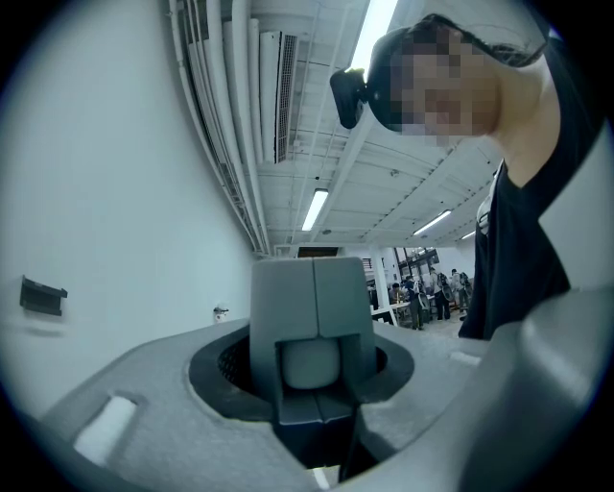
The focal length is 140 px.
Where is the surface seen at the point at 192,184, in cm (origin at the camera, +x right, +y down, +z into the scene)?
(-104.5, -56.2, 112.2)

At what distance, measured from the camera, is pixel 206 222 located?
57.79 inches

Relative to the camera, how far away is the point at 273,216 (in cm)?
303.8

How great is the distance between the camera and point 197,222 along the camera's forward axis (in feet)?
4.144

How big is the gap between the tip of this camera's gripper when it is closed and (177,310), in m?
1.360

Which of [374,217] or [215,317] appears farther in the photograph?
[374,217]

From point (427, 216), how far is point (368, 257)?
6.759ft

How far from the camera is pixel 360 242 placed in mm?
4147

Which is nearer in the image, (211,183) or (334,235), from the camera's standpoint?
(211,183)

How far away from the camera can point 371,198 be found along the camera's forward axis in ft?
8.515

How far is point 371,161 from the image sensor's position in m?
1.807

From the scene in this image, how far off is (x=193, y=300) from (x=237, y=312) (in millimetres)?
1451

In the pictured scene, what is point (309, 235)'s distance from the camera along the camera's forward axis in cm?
385.5

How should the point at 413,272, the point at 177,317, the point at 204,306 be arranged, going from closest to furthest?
the point at 177,317 < the point at 204,306 < the point at 413,272

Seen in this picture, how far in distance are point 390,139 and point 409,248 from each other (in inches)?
167.49

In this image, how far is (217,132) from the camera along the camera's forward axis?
3.533ft

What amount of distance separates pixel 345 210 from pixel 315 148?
1606 millimetres

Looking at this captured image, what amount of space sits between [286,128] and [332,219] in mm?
2278

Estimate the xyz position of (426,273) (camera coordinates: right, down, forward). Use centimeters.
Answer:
(406.1, 95.5, 389.4)

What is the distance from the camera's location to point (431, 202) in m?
2.591

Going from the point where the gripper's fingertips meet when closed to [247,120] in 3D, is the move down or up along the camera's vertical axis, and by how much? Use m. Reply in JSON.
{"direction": "up", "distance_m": 1.116}

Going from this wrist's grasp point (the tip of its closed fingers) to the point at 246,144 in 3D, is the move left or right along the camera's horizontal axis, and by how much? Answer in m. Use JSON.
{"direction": "left", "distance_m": 0.555}

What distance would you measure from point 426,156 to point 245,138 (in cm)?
244.4

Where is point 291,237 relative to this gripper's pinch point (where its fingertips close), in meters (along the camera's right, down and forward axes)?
(-0.325, -0.229, 3.733)

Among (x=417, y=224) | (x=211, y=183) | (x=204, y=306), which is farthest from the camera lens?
(x=417, y=224)

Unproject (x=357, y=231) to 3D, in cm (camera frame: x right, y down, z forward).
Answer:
(148.6, -36.5, 382.4)

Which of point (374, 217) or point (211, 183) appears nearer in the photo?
point (211, 183)
